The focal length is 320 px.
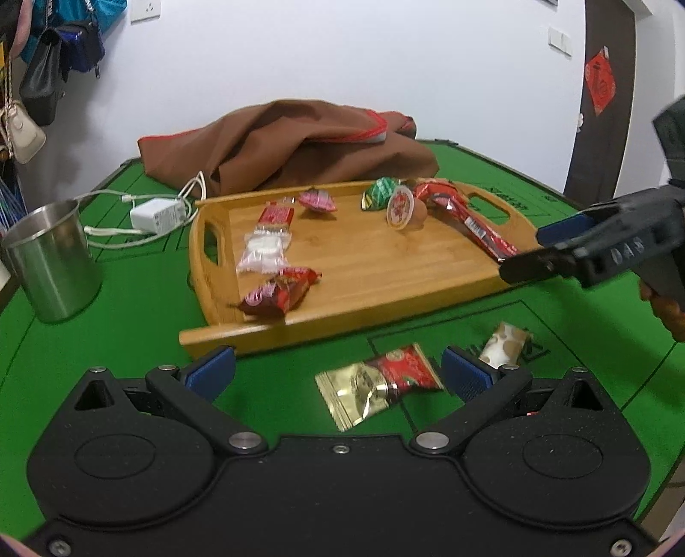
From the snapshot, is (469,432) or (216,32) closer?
(469,432)

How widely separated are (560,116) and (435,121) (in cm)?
69.4

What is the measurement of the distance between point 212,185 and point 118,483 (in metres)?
0.407

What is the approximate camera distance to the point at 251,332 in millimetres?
192

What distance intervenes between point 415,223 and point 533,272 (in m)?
0.209

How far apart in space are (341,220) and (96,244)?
0.324m

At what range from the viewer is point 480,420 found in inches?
2.59

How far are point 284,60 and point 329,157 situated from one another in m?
0.517

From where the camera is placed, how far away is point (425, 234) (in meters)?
0.349

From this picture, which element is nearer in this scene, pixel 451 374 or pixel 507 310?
pixel 451 374

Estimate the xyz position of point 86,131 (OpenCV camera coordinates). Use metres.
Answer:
(-0.727, -0.397, 0.626)

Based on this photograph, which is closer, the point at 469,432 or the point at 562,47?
the point at 469,432

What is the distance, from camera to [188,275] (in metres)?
0.286

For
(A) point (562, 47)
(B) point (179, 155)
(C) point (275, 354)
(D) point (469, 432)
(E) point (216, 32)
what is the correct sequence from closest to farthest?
(D) point (469, 432) → (C) point (275, 354) → (B) point (179, 155) → (E) point (216, 32) → (A) point (562, 47)

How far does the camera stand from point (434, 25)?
748 mm

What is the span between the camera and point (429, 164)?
0.477 meters

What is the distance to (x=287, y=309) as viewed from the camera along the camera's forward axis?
0.655 feet

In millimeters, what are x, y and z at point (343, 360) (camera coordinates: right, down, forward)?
(2, 60, 210)

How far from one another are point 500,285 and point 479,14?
1053mm

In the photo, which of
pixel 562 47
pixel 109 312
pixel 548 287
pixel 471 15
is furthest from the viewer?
pixel 562 47

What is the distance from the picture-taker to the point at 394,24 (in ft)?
2.378

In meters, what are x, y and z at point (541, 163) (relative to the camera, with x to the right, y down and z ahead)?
(0.876, -0.467, 1.142)

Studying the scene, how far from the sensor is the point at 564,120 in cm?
105.4
